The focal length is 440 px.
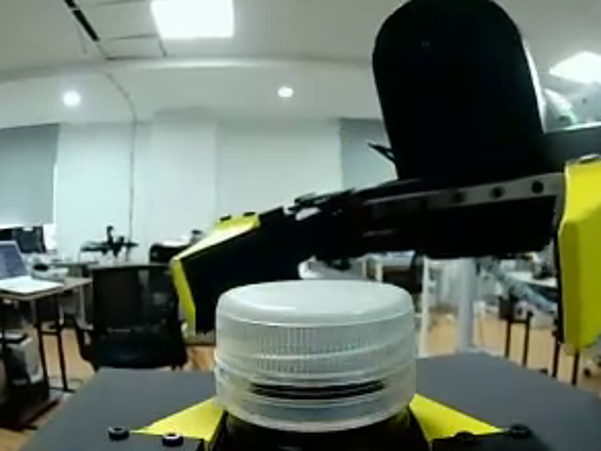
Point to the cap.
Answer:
(315,355)

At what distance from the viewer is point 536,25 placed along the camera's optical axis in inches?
100.40

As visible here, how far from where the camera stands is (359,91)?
3698mm

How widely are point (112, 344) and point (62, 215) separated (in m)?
2.683

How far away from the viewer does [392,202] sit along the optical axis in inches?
7.30

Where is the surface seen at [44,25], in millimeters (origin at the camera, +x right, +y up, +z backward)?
(-1683, 1305, -2285)

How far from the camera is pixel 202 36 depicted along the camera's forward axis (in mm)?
2731

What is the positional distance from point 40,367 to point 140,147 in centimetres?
249.6

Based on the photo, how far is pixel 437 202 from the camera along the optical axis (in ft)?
0.580

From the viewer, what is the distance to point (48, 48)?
2593 millimetres

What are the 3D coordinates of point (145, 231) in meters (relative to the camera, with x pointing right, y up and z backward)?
(-1.495, -0.060, -4.024)

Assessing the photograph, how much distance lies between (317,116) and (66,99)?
2.418 metres

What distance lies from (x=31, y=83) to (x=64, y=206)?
1.405 metres

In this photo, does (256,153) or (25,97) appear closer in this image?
(25,97)

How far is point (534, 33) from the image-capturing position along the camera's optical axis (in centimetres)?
268.0

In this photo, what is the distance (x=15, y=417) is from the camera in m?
1.740

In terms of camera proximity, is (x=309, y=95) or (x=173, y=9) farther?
(x=309, y=95)

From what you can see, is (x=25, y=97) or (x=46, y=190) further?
(x=46, y=190)
